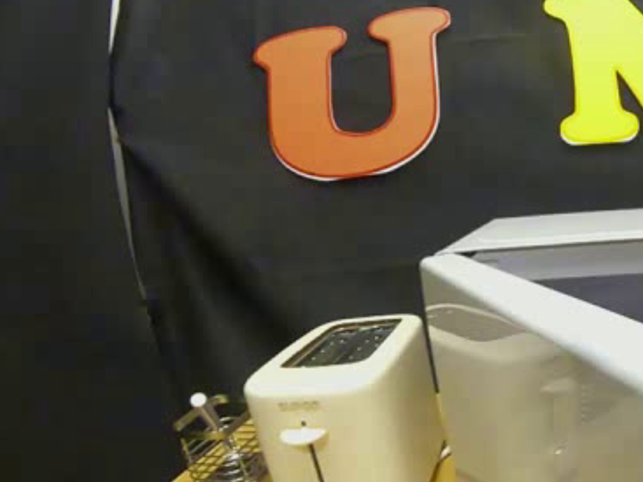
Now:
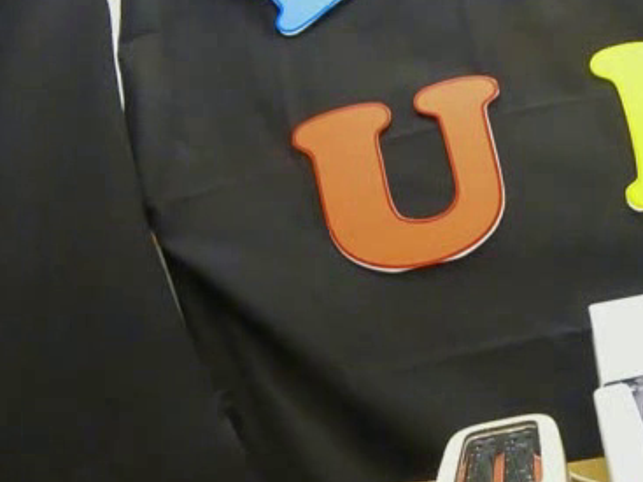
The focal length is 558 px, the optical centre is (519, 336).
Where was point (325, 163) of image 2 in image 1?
[278, 77]
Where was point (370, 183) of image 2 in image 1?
[315, 97]
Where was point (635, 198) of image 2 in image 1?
[569, 132]
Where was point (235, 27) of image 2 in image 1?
out of view
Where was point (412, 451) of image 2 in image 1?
hidden
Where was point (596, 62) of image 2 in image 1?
[551, 2]
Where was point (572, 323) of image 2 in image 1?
hidden
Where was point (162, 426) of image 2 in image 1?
[84, 307]
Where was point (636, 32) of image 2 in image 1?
out of view
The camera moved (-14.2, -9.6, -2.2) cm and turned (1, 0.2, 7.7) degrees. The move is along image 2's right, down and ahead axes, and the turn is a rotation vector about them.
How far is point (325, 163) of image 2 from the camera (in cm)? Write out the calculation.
Same point in image 1: (278, 77)
Lens distortion: too large to triangulate
Depth ~ 73.1 cm
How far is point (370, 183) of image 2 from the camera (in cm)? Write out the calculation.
Same point in image 1: (315, 97)
Lens distortion: too large to triangulate
Depth ~ 74.5 cm
